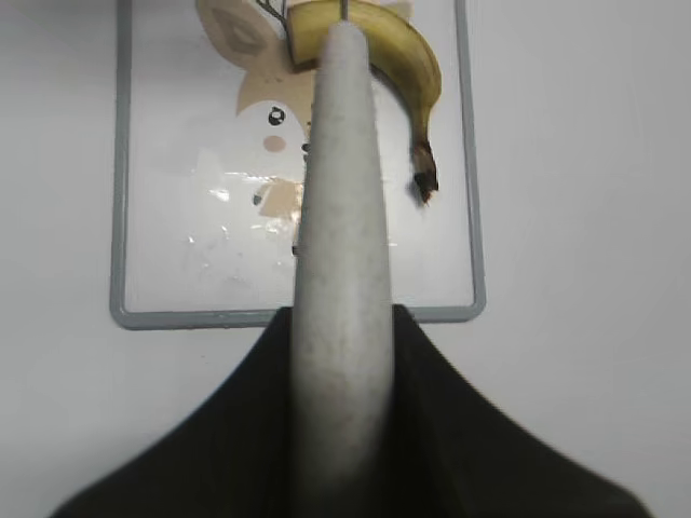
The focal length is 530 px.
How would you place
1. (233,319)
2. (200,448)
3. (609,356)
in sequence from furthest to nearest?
(609,356)
(233,319)
(200,448)

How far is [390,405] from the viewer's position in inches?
3.62

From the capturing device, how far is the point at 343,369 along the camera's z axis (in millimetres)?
89

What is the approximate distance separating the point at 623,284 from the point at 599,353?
4.8cm

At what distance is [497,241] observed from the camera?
34.2cm

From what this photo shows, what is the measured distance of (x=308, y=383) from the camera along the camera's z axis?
0.090 meters

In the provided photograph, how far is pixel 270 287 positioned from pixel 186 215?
66mm

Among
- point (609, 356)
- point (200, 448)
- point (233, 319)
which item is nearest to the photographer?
point (200, 448)

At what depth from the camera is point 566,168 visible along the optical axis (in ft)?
1.168

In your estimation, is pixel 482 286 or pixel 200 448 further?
pixel 482 286

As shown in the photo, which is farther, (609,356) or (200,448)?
(609,356)

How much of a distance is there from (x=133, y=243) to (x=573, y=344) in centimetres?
27.8

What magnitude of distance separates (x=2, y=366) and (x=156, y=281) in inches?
3.65

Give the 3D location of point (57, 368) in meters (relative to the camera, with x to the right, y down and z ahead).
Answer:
(-0.161, 0.072, 0.298)

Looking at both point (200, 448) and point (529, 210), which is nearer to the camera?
point (200, 448)

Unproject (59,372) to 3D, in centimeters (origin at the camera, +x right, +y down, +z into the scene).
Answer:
(-16.0, 7.5, 29.8)

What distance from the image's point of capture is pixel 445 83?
0.348 meters

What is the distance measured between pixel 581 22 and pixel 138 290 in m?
0.340

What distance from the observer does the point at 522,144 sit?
1.164 feet

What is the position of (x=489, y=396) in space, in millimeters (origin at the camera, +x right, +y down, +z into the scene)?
(87, 97, 327)

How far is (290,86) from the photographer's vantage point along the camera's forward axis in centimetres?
33.4

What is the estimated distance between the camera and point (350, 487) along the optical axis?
0.282 ft

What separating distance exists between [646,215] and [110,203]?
0.343m
